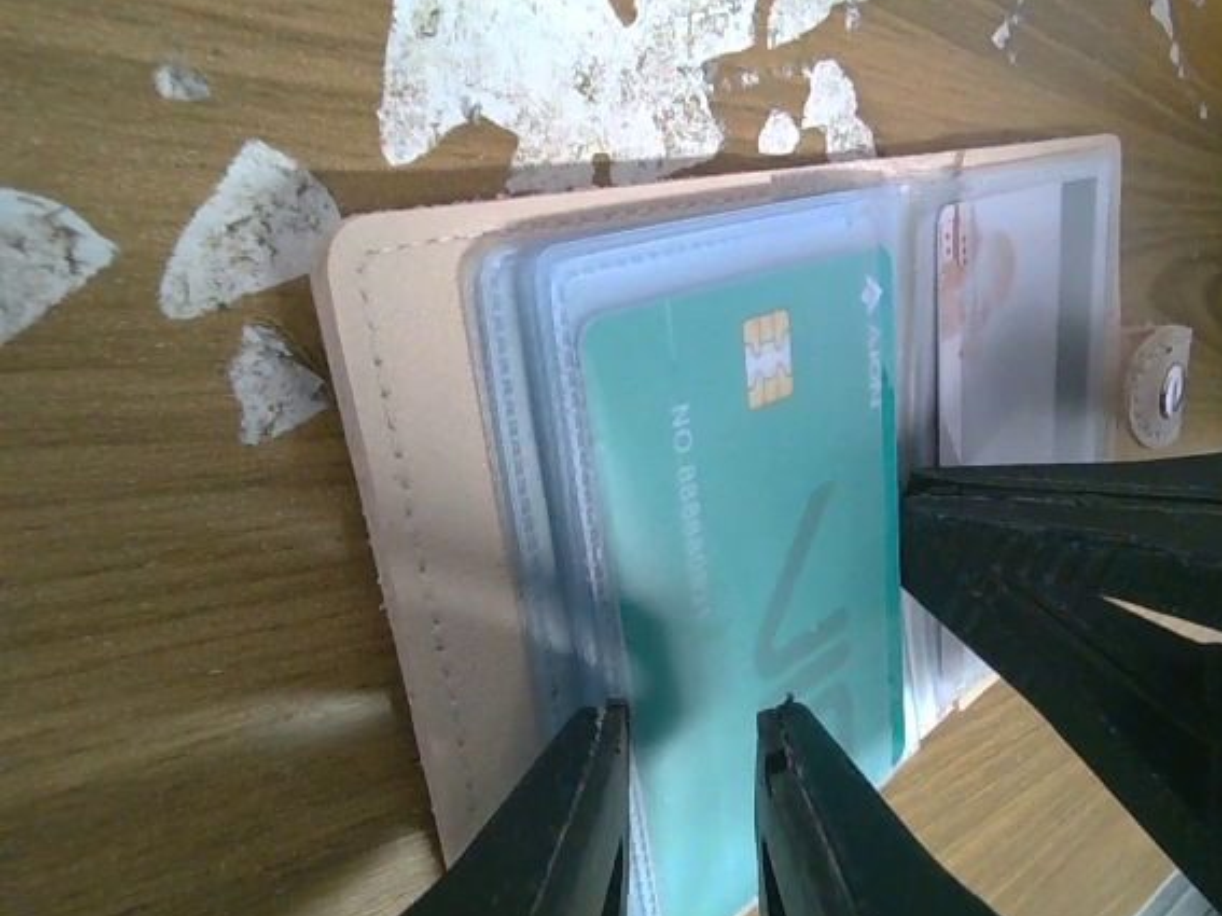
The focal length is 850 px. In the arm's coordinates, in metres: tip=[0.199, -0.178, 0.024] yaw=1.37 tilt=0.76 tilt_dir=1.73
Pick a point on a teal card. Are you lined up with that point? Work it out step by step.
Teal card: pixel (744, 393)
Spot straight below the gripper: (652, 734)
Error right in the image ≈ 0.014 m
Error up in the image ≈ 0.040 m
Image right, in the arm's axes = (cos(yaw), sin(yaw)) = (cos(1.37), sin(1.37)) = (0.199, 0.980)
Image up, in the arm's axes = (-sin(yaw), cos(yaw)) = (-0.980, 0.199)
Move = error right · image right + error up · image up = 0.014 · (0.199, 0.980) + 0.040 · (-0.980, 0.199) = (-0.036, 0.022) m
New position = tip + move = (0.199, -0.178) + (-0.036, 0.022) = (0.163, -0.156) m
Distance to move = √((-0.036)² + 0.022²) = 0.042 m
Lined up (within 0.02 m)? 0.042 ≥ 0.02, so no
